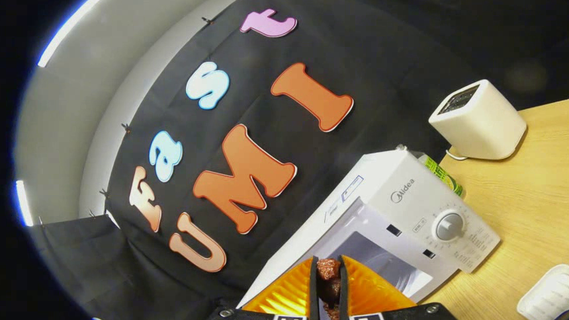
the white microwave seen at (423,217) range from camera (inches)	8
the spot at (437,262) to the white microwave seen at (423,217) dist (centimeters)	10
